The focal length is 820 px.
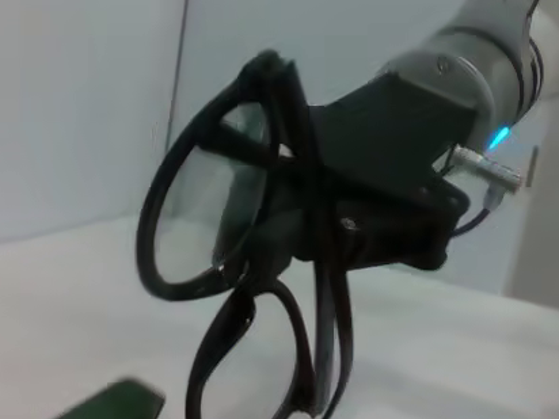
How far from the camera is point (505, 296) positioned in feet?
2.710

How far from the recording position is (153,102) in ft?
2.845

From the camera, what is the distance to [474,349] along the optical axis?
0.638 meters

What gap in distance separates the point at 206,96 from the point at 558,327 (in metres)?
0.425

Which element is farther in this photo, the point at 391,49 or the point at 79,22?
the point at 391,49

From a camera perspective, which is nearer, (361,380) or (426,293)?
(361,380)

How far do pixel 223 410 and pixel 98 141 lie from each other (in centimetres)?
39.5

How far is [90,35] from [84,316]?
11.09 inches

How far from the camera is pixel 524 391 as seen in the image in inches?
22.45

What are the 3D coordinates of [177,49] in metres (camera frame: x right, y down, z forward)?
(-0.111, -0.174, 0.890)

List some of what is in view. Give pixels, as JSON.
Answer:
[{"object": "glasses", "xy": [247, 323]}]

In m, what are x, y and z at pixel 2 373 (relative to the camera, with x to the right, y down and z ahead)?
(-0.152, 0.090, 0.457)

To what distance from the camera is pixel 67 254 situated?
0.700 metres

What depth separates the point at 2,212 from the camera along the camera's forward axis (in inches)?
26.50

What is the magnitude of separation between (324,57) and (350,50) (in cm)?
2.8

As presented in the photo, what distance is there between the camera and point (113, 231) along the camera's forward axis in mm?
802

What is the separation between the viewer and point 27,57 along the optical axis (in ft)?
2.141

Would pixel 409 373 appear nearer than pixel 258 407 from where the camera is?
No
